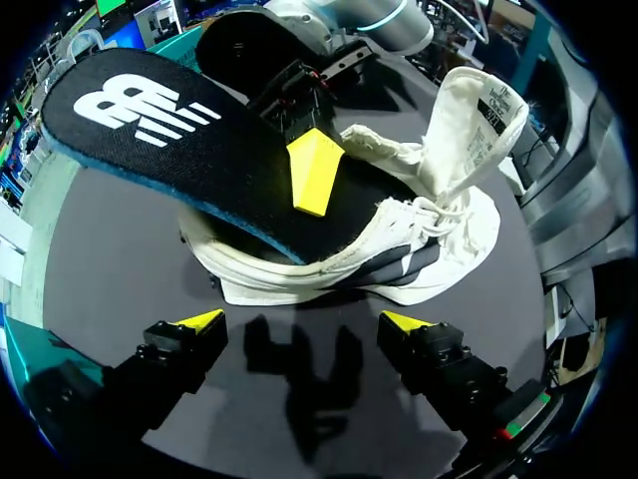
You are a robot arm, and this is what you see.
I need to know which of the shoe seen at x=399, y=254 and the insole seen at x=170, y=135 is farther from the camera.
the shoe

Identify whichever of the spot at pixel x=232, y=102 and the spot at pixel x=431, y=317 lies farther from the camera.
the spot at pixel x=431, y=317

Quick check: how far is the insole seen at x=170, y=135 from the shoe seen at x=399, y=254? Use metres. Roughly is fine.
0.12 m

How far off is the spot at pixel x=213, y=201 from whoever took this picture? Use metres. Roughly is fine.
0.06 m

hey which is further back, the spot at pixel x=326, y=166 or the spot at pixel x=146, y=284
the spot at pixel x=146, y=284

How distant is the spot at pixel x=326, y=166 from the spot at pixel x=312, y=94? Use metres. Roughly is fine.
0.05 m

